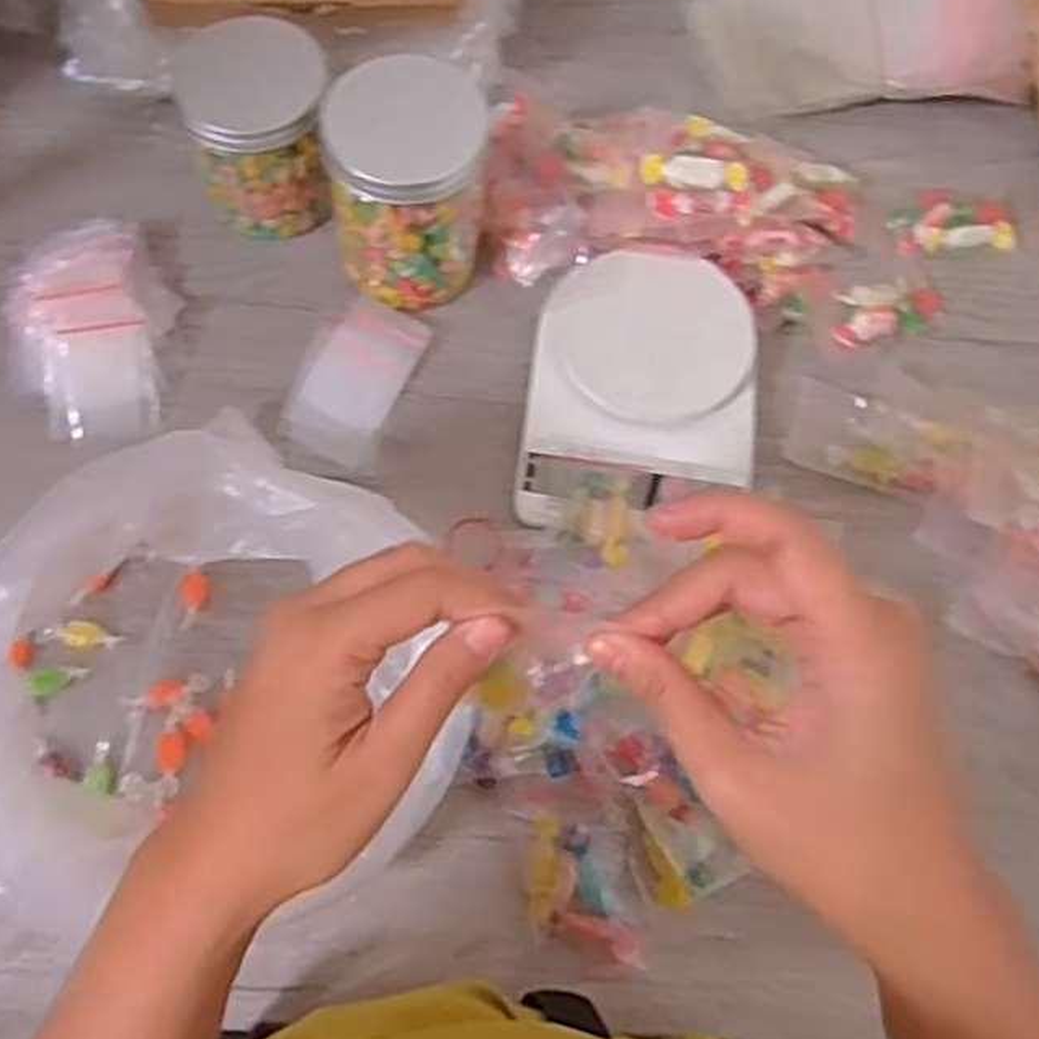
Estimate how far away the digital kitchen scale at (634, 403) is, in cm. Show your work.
Endpoints: (714, 265), (522, 522)
Actual span ≈ 18.8 cm
Span in the image = √((714 - 522)² + (522 - 265)²) = 321 px
Focal length ≈ 970 px
Depth = focal length · actual span / span in the image = 970 · 18.8 / 321 = 56.8 cm
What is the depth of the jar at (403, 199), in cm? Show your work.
Endpoints: (406, 54), (406, 312)
Actual span ≈ 14.9 cm
Span in the image = 312 - 54 = 258 px
Depth = focal length · actual span / span in the image = 970 · 14.9 / 258 = 56.0 cm
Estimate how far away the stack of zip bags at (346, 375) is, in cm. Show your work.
Endpoints: (384, 304), (313, 459)
Actual span ≈ 10.3 cm
Span in the image = √((384 - 313)² + (459 - 304)²) = 170 px
Depth = focal length · actual span / span in the image = 970 · 10.3 / 170 = 58.8 cm
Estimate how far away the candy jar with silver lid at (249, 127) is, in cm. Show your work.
Endpoints: (251, 15), (251, 237)
Actual span ≈ 13.7 cm
Span in the image = 237 - 15 = 222 px
Depth = focal length · actual span / span in the image = 970 · 13.7 / 222 = 59.9 cm
